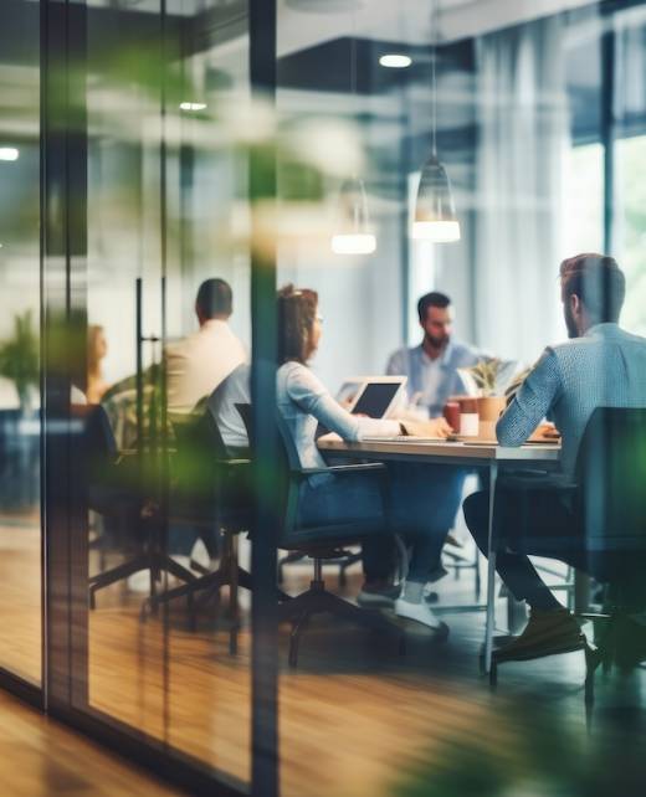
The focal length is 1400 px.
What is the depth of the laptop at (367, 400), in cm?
590.6
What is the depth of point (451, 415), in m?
5.40
